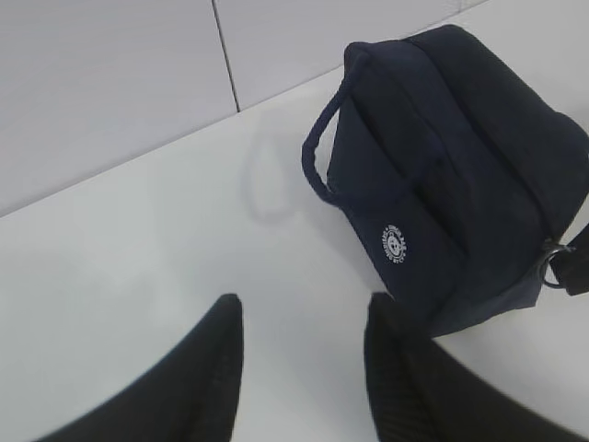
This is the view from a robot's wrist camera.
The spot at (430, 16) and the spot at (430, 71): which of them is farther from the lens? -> The spot at (430, 16)
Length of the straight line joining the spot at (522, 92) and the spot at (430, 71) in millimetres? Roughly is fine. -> 64 millimetres
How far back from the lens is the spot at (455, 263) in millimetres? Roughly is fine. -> 318 millimetres
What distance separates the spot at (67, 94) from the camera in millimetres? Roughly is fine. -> 459 millimetres
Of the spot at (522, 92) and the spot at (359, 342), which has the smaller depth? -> The spot at (522, 92)
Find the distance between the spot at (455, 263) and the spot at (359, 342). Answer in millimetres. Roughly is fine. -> 140 millimetres
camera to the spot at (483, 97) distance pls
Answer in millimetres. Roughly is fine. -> 316 millimetres
